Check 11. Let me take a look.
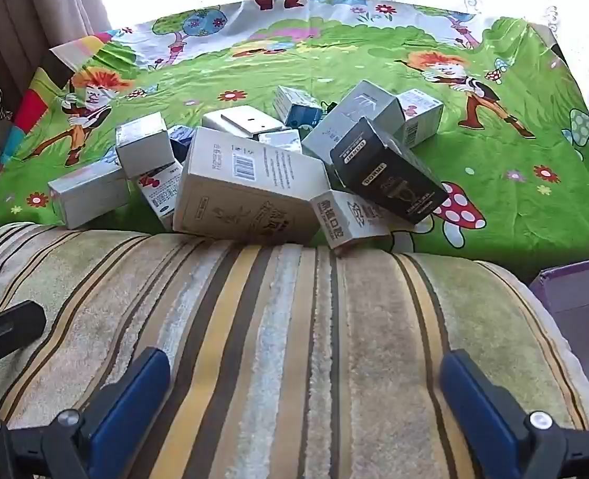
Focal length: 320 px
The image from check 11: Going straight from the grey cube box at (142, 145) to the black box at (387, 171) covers 0.187 meters.
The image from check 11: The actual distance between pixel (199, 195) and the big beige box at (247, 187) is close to 0.028 meters.
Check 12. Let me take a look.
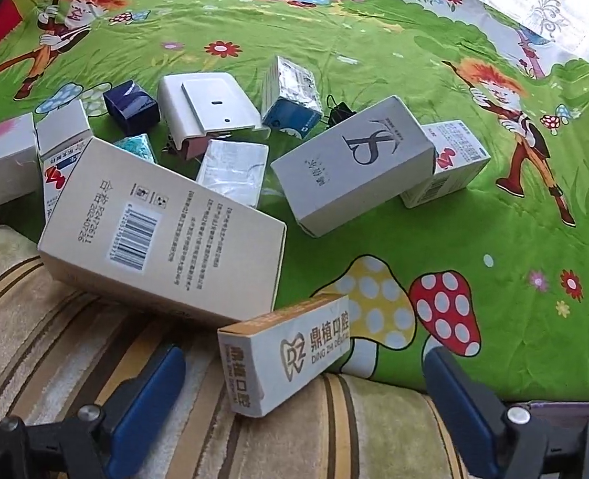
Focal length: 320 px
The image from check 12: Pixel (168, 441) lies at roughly 0.087 meters from the camera.
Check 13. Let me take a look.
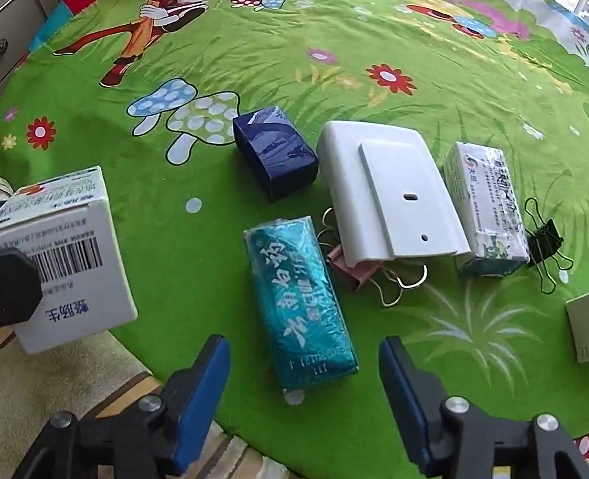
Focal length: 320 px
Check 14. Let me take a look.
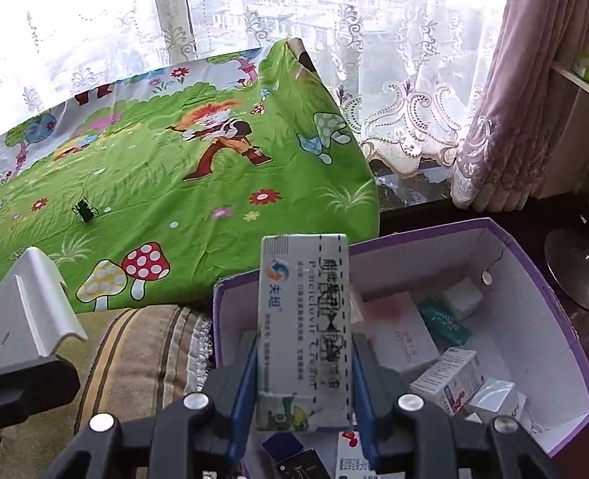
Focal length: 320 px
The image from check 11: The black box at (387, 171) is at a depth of 0.197 meters.
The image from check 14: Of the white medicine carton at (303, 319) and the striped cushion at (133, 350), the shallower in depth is the white medicine carton.
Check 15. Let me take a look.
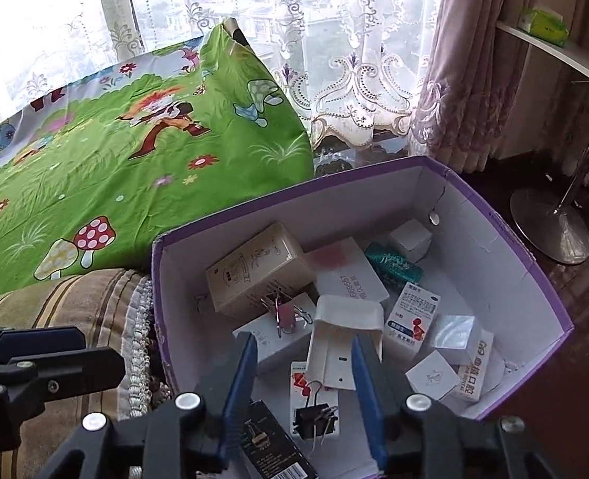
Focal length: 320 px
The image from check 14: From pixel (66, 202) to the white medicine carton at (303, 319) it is 0.477 meters.
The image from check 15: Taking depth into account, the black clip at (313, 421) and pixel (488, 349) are 0.195 meters apart.
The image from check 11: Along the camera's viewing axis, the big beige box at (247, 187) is 0.184 meters out.
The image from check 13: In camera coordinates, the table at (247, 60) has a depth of 0.232 meters.
